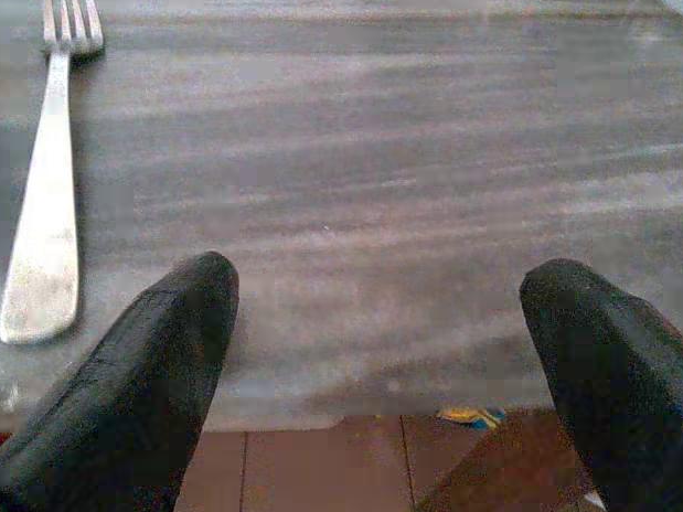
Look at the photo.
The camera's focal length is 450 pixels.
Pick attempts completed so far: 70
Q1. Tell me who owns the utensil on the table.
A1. I can't tell who owns it from the photo.

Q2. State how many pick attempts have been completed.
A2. 70 pick attempts.

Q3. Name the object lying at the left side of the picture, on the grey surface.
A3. It's a metal fork.

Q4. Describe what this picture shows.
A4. A metal utensil lies on a grey, streaked surface, with two black gripper fingers reaching in from the bottom and a brown tiled floor visible below.

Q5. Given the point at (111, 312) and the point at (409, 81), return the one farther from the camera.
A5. the point at (409, 81)

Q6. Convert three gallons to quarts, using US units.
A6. Three US gallons is 12 quarts.

